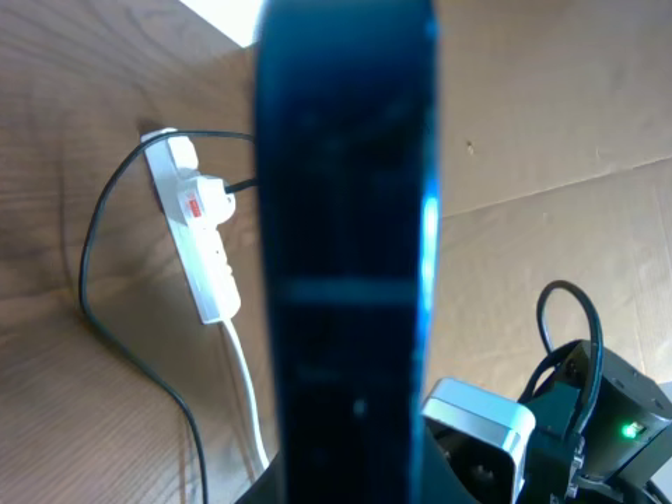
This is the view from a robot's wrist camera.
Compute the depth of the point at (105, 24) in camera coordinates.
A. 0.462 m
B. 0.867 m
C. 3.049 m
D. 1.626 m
A
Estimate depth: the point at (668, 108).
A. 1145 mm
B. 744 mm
B
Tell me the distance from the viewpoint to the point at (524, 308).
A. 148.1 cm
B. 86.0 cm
B
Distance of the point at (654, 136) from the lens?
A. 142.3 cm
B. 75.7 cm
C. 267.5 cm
B
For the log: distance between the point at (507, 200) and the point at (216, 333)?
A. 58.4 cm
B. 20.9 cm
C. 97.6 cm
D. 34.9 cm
A
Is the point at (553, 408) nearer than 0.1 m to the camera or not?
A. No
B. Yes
A
